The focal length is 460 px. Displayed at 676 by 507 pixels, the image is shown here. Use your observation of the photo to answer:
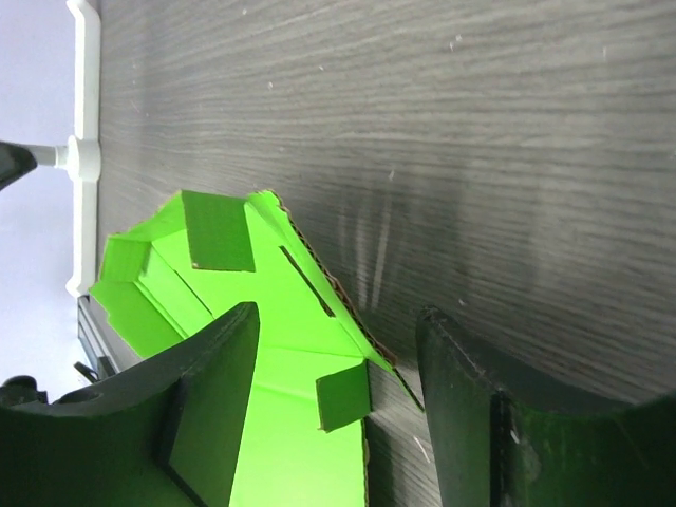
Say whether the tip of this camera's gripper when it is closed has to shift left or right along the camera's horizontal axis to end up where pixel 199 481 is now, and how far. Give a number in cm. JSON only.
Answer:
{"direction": "left", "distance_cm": 2.6}

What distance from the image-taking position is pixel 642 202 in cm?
10.2

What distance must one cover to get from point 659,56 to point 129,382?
0.128 meters

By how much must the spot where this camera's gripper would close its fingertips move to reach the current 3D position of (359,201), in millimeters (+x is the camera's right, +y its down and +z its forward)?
(10, -40, 32)

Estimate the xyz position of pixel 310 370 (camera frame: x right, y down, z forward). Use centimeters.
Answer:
(-1.3, 5.4, 20.9)

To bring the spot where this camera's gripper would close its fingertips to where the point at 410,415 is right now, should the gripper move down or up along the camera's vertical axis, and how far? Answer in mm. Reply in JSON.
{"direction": "down", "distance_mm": 38}

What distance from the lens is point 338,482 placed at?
7.56 inches

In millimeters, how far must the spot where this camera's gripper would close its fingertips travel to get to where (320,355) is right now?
61

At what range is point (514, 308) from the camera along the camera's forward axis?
129 millimetres

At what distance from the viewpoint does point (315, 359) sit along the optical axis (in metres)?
0.206

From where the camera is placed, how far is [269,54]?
232 millimetres

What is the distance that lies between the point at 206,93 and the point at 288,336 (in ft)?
0.576

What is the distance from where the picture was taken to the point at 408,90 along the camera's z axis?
158 millimetres

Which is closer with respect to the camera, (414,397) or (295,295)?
(414,397)

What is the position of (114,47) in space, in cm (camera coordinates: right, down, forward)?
(-24.1, -22.3, 49.5)

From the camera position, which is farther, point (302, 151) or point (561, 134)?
point (302, 151)

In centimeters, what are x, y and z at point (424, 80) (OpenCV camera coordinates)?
(2.9, -5.8, 15.3)

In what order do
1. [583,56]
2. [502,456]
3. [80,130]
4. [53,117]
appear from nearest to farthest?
[502,456]
[583,56]
[80,130]
[53,117]

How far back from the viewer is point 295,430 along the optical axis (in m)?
0.218

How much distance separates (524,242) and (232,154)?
19.3 cm

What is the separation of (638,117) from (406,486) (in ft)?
0.459

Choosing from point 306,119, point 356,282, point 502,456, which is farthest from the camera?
point 306,119

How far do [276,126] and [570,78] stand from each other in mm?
147

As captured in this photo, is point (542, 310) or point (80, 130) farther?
point (80, 130)

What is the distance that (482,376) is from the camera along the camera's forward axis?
0.085 metres

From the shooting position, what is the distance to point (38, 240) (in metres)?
0.701

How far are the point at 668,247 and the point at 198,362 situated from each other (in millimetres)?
104
